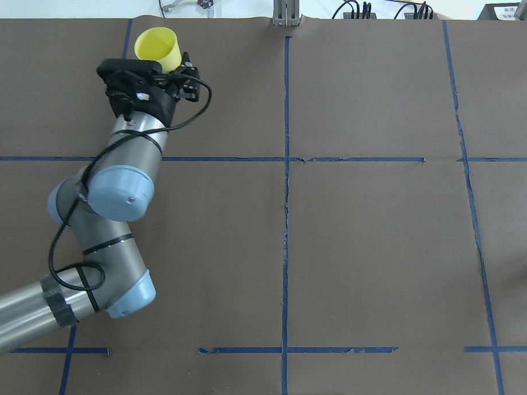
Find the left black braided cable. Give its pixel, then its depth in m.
(78, 198), 0.577 m
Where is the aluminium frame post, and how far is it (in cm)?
(286, 12), 99.2 cm
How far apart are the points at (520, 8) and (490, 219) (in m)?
0.646
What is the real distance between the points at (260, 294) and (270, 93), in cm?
47.5
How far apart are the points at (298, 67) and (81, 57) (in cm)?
53.2
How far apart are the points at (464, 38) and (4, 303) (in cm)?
109.8
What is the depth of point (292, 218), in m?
0.850
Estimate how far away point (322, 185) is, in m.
0.881
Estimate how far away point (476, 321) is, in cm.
77.8
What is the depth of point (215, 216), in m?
0.851
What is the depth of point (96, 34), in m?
1.019
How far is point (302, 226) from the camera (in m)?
0.845
